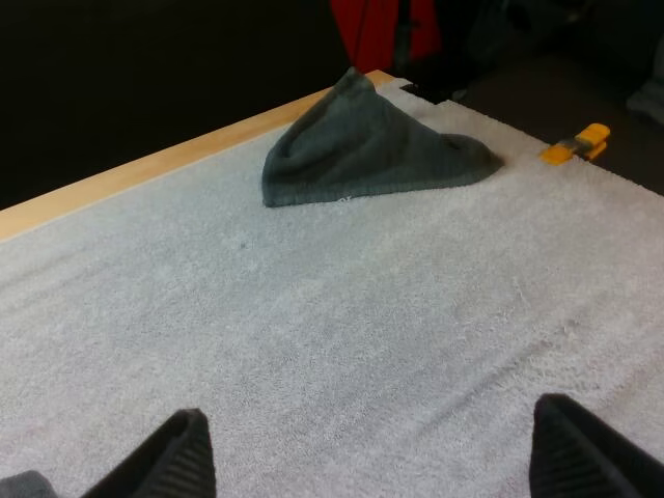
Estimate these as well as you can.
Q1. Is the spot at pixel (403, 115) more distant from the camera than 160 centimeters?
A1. nope

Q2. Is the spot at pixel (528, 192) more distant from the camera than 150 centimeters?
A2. nope

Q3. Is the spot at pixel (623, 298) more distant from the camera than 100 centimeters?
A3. nope

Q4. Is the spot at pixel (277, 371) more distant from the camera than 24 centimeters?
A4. yep

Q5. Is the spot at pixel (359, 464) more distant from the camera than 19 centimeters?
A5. yep

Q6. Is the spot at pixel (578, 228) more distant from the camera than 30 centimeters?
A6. yep

